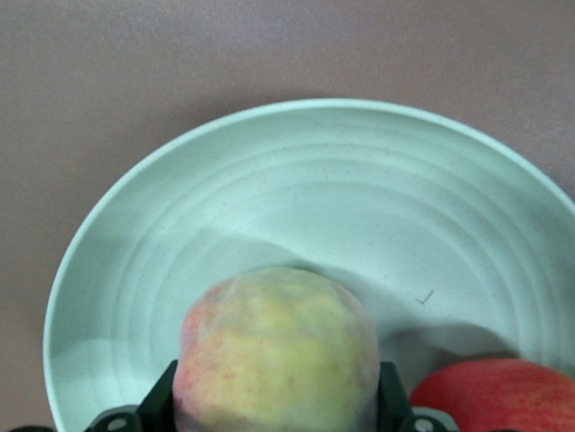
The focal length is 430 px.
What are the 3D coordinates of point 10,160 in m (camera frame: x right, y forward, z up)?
(-0.113, 0.183, 0.023)

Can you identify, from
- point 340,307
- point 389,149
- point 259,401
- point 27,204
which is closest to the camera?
point 259,401

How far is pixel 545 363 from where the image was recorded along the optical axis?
0.168 metres

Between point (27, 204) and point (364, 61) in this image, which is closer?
point (364, 61)

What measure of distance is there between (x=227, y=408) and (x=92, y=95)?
0.424 feet

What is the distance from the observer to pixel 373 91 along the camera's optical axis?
16.1 centimetres

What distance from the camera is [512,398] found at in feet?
0.445

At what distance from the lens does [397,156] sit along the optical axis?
154mm

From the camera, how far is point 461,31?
6.03 inches

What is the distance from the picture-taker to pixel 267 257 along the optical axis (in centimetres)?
17.6

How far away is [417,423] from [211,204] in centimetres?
10.5

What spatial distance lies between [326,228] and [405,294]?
43 millimetres

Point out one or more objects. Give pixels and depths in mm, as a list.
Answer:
- pale green plate (323, 189): 165 mm
- red apple (523, 416): 129 mm

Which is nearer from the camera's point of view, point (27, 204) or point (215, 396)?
point (215, 396)

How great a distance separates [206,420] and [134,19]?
141 millimetres

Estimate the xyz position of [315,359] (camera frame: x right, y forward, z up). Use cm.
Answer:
(0.8, 11.7, -3.9)

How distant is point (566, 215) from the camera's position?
14.0 cm

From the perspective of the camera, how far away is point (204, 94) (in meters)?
0.168
